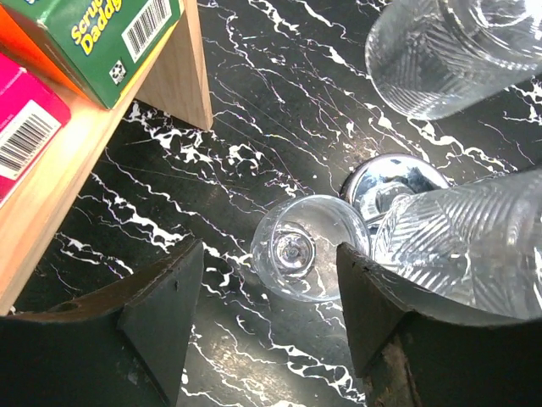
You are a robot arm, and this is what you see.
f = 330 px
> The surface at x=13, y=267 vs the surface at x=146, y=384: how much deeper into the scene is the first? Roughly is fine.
Approximately 8 cm.
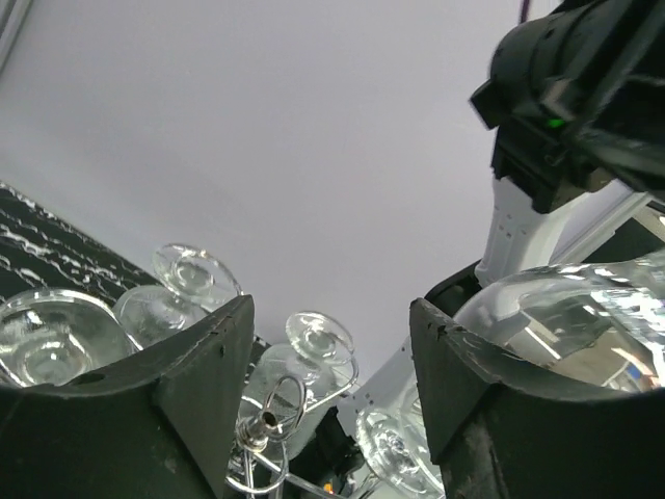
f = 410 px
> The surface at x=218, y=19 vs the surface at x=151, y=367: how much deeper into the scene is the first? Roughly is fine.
Approximately 57 cm.
